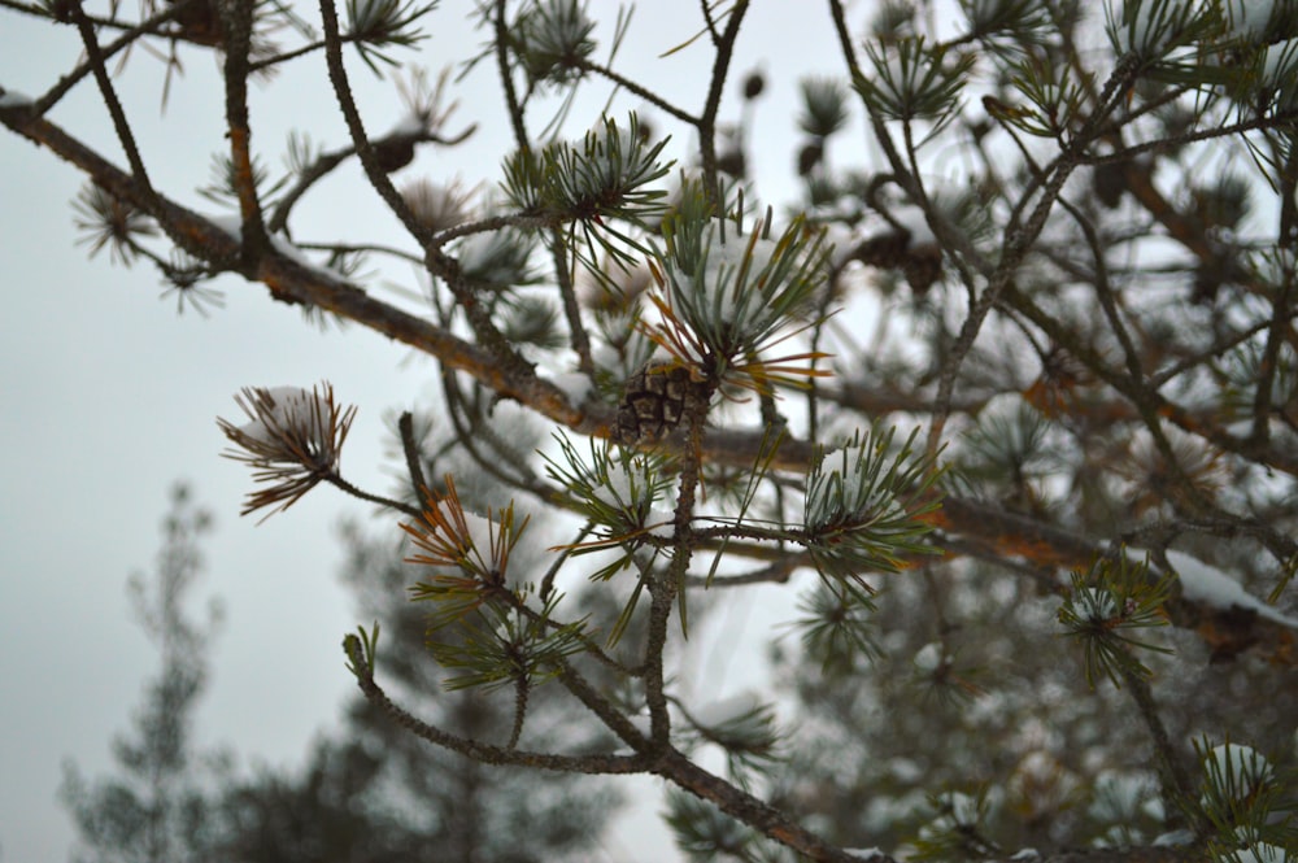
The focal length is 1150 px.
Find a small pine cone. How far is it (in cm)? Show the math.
Position in the image: (656, 402)
Endpoints: (612, 437), (689, 375)
Size in pixels = sqrt((689 - 612)^2 + (437 - 375)^2) = 99 px
True size: about 3.6 cm
Distance = focal length * true size / size in pixels = 1150 * 3.6 / 99 = 41.8 cm
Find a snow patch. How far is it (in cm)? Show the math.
Position in the image: (286, 412)
Endpoints: (240, 431), (325, 397)
Size in pixels = sqrt((325 - 240)^2 + (431 - 397)^2) = 92 px
True size: about 4.3 cm
Distance = focal length * true size / size in pixels = 1150 * 4.3 / 92 = 53.8 cm
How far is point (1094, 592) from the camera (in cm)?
53.1
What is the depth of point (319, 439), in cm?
55.3
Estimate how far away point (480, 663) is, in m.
0.475
